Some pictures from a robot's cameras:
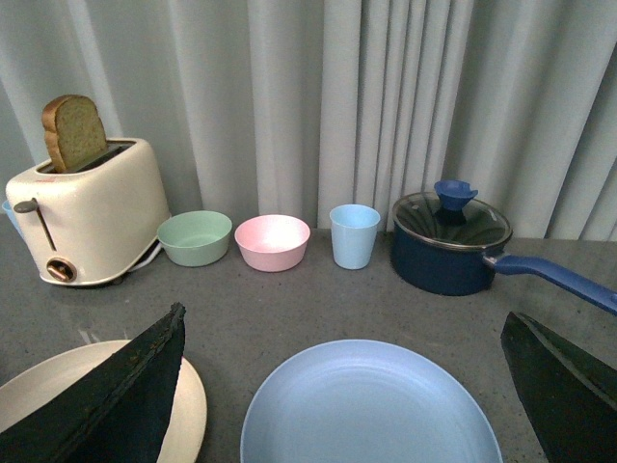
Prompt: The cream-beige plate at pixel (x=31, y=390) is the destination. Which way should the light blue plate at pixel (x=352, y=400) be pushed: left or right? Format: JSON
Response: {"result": "left"}

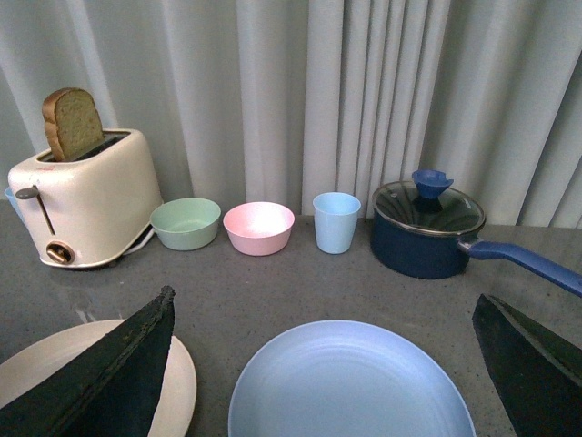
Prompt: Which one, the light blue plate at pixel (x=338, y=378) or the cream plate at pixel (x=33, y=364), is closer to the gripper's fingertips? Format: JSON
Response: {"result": "light blue plate"}

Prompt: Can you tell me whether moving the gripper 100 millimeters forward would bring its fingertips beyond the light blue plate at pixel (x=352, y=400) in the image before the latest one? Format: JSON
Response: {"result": false}

